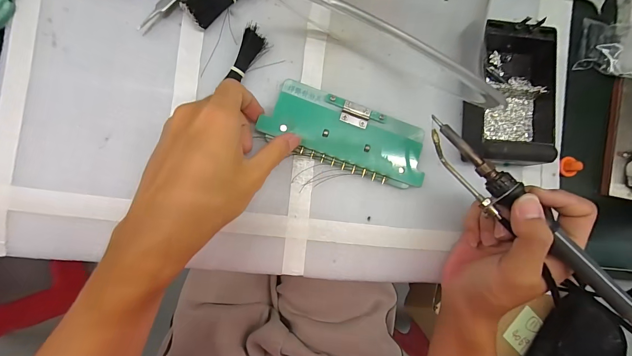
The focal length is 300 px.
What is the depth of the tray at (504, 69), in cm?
27.7
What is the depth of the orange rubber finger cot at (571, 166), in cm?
30.6
